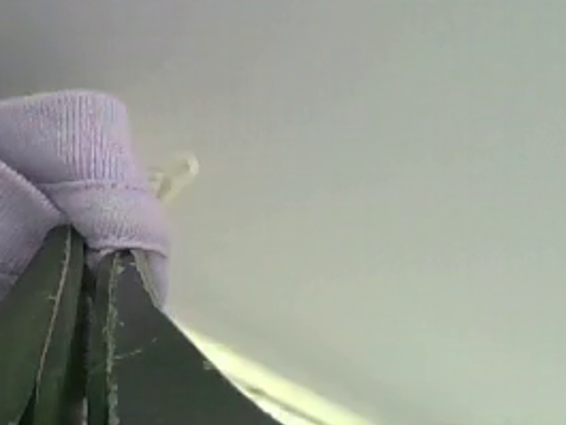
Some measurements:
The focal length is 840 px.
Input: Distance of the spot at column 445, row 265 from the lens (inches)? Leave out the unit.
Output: 23.1
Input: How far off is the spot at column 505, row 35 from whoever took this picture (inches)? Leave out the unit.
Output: 17.8
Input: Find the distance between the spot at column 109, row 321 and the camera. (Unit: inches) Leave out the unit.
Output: 3.9
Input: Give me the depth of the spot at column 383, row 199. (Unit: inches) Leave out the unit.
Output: 21.9
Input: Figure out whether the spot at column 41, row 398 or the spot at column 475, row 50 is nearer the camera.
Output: spot at column 41, row 398
